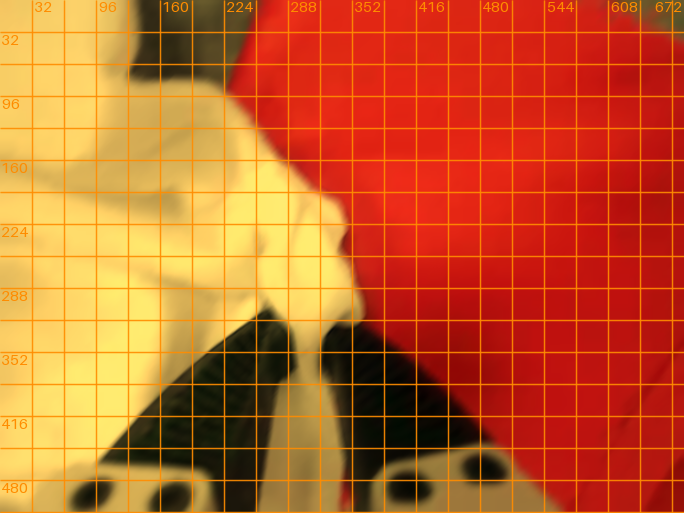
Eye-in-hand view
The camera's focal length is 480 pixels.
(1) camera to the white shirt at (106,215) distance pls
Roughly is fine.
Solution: 0.12 metres, roughly.
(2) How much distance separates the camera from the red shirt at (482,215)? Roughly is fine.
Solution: I'd estimate 0.13 metres.
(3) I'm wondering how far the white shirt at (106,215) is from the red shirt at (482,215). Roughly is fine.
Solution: Straight line: 0.10 metres.
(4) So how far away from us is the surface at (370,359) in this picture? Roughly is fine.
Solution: Around 0.11 metres.
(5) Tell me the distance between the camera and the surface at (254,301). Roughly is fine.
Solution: It's about 0.14 metres away.
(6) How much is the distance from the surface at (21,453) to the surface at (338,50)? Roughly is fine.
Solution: 0.14 metres or so.
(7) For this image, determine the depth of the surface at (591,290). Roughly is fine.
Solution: Looks like 0.14 metres.
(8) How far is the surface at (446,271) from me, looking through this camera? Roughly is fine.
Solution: Roughly 0.13 metres.
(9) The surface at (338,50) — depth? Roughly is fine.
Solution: Approximately 0.11 metres.
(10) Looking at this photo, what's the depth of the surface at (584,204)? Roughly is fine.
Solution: 0.13 metres from the camera.
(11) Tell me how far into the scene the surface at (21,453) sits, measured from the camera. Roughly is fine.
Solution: The camera is 0.14 metres from the surface at (21,453).
